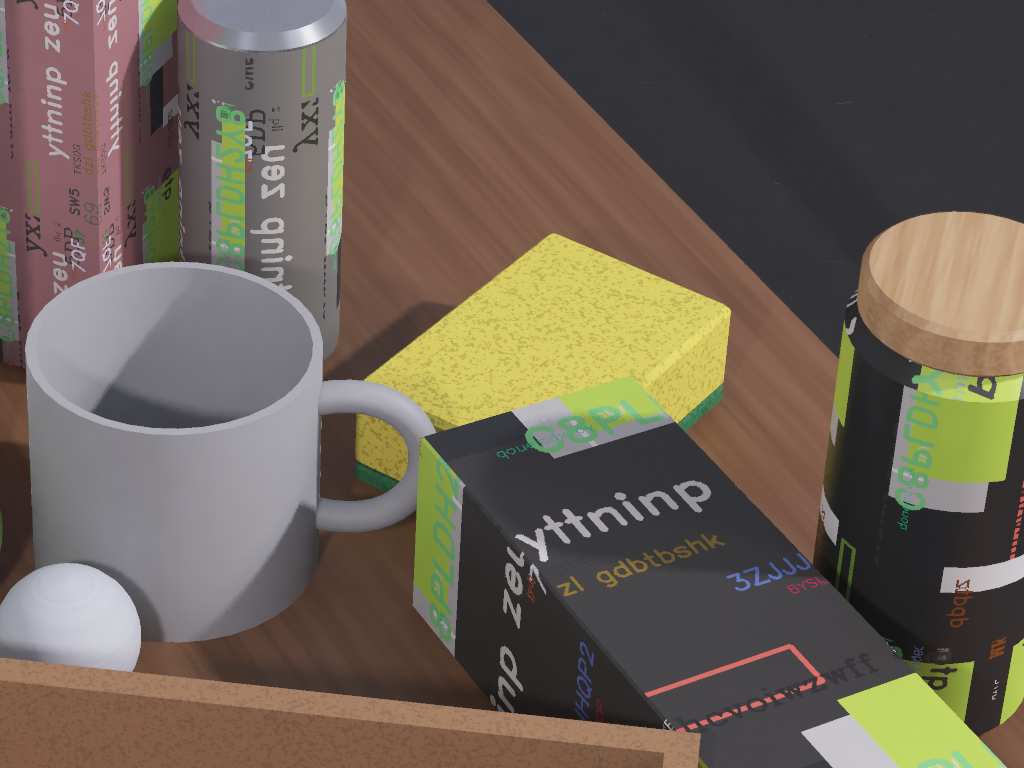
1. How far is the mug near 197,491 from the can near 265,144?
Roughly 13.4 centimeters.
2. Is the mug near 197,491 less than 200 centimeters out from the lens? Return a boolean.
True
3. Which is farther out, the jar near 935,457 or the spot at pixel 160,64?
The spot at pixel 160,64.
4. Are the camera and the spot at pixel 818,468 more than 200 centimeters apart? Return a boolean.
False
5. the depth at the can near 265,144?
Roughly 108.5 centimeters.
6. How far is the jar near 935,457 away from the ball near 70,619?
Roughly 24.9 centimeters.
7. Estimate the distance from the camera to the ball near 70,619.
Roughly 98.4 centimeters.
8. How far away does the spot at pixel 73,516 sit from the point where this was shot?
Roughly 102.1 centimeters.
